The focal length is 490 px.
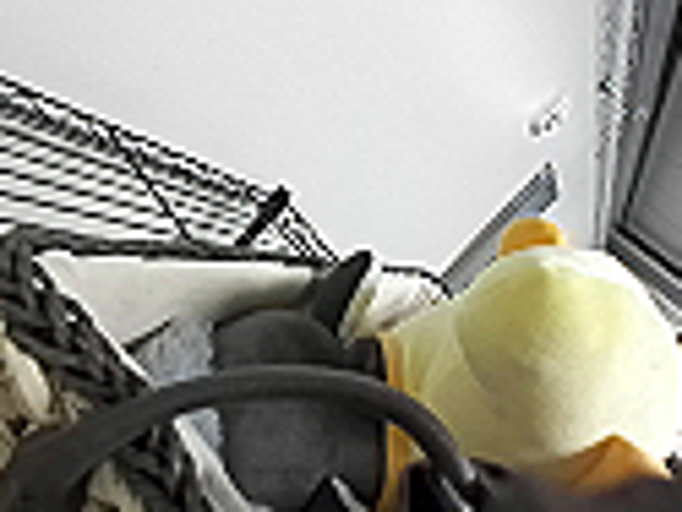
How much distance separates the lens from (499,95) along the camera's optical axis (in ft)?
3.74

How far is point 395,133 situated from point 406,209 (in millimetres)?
318

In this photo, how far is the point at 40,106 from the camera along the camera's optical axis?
0.52 m

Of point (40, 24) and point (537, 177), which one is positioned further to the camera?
point (537, 177)

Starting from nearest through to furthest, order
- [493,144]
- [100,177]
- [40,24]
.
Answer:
[40,24]
[100,177]
[493,144]

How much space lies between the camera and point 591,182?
2431 millimetres

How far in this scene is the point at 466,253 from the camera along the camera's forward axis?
1930mm

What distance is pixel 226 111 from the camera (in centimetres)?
67.5

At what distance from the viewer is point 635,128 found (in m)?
2.03

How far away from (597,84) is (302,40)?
120.2cm

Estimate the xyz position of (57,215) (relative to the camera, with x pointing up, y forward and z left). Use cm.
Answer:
(5.1, 61.9, 35.3)

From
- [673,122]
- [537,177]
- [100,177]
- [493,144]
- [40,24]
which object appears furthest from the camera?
[673,122]

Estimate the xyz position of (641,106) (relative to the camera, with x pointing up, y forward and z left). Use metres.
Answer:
(0.562, 1.808, -1.123)

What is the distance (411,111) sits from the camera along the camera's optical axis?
955mm

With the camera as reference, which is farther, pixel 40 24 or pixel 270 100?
pixel 270 100

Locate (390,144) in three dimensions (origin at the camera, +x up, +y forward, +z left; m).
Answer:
(0.225, 0.990, -0.100)

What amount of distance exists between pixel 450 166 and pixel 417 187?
10.9 cm

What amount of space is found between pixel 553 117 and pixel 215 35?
1.13 metres

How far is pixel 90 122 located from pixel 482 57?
0.75 m

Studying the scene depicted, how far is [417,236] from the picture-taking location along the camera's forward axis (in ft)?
4.80

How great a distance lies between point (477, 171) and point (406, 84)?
571mm

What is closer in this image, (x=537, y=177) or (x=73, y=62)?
(x=73, y=62)

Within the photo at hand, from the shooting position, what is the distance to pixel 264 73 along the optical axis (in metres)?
0.67
